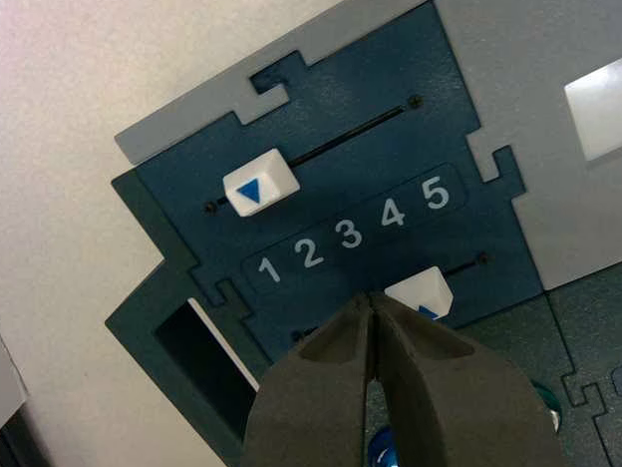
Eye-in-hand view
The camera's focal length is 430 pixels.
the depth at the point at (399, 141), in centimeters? about 12.7 centimeters
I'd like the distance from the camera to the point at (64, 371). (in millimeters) about 292 millimeters
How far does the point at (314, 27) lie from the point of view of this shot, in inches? about 4.6 inches
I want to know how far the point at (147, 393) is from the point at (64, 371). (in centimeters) about 5.5 centimeters
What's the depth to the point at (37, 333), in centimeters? about 28.1 centimeters
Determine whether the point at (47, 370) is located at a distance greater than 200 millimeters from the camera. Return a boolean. true
